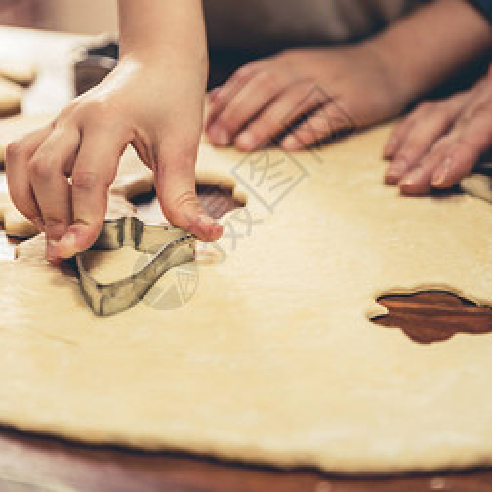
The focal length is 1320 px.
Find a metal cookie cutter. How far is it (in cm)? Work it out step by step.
Position in the image: (147, 276)
Edge pixels: (84, 299), (178, 229)
Size in pixels = √((178 - 84)² + (299 - 229)²) = 117 px
True size ≈ 5.0 cm
Distance = focal length × true size / size in pixels = 1320 × 5.0 / 117 = 56.4 cm
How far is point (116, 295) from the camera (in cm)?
53.6
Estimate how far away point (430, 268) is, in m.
0.578
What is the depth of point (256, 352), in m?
0.517
